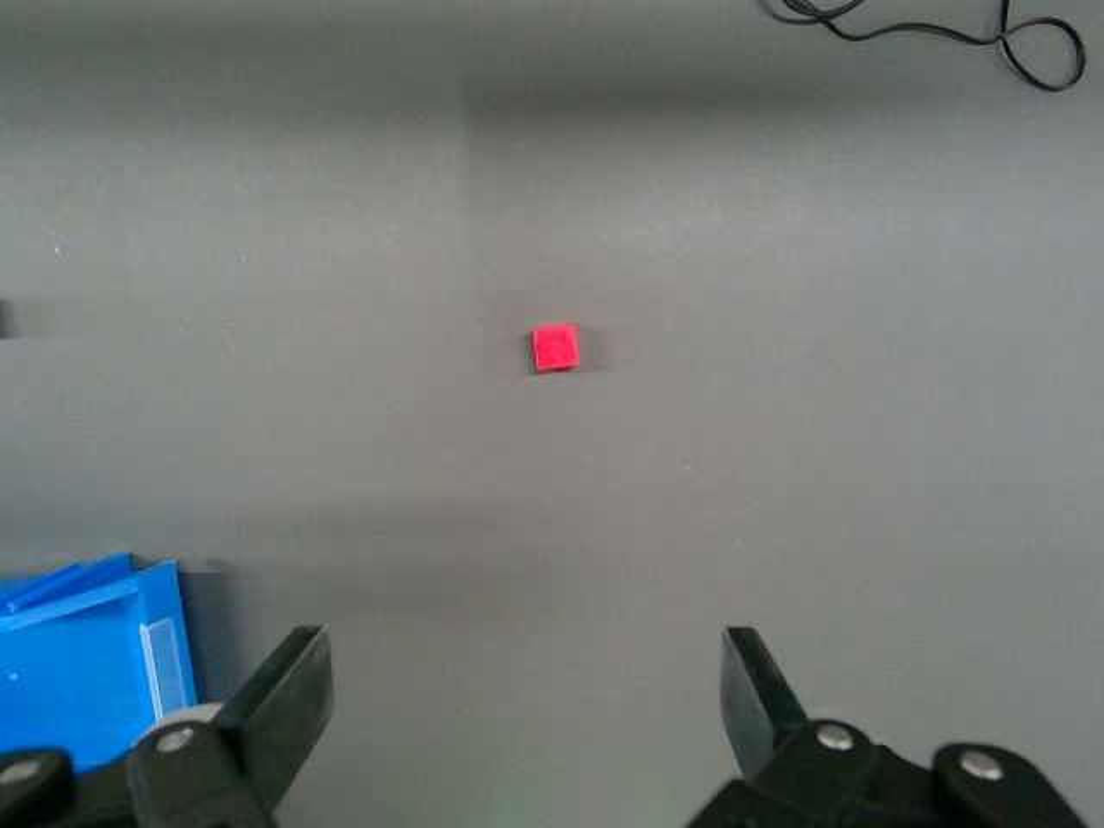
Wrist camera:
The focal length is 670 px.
- need width of the red cube
- 1.5 inches
- Measure the straight-line distance from the bin at (106, 656) to the red cube at (556, 347).
- 22.0 inches
